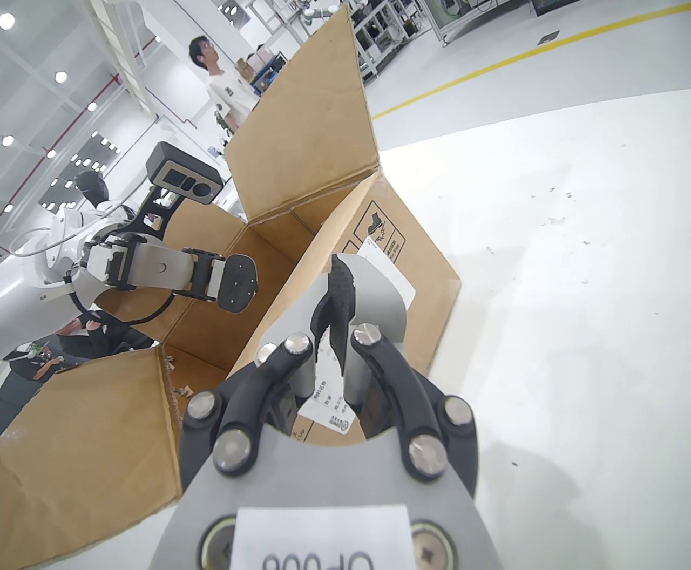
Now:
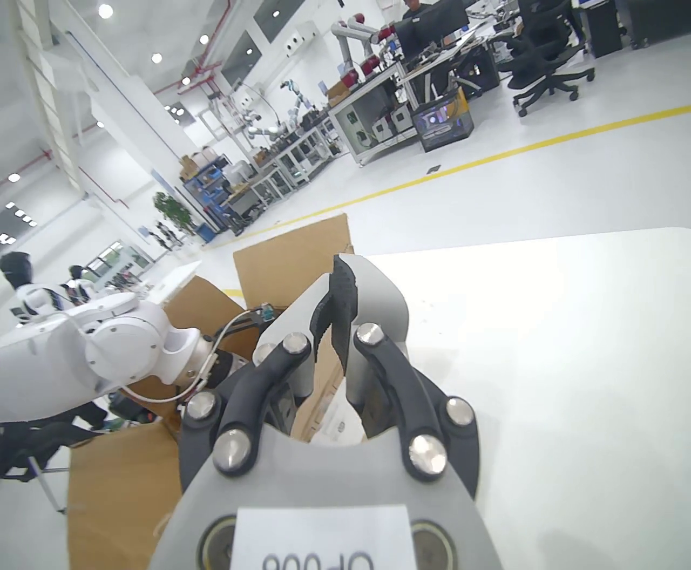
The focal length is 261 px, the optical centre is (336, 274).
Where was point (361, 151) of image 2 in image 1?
[446, 23]
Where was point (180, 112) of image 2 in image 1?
[234, 10]
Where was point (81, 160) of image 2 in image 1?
[146, 81]
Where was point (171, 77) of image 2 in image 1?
out of view
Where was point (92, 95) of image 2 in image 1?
[143, 4]
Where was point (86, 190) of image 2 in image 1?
[156, 112]
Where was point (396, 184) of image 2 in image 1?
[491, 63]
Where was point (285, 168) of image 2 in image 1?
hidden
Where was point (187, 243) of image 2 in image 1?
hidden
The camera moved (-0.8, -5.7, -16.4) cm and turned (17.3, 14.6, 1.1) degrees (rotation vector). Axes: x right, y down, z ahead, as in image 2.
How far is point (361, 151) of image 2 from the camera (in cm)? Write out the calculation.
In image 1: (446, 23)
Lens distortion: too large to triangulate
Depth: about 373.1 cm
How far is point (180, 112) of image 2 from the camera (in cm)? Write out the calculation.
In image 1: (234, 10)
Lens distortion: too large to triangulate
Depth: about 588.8 cm
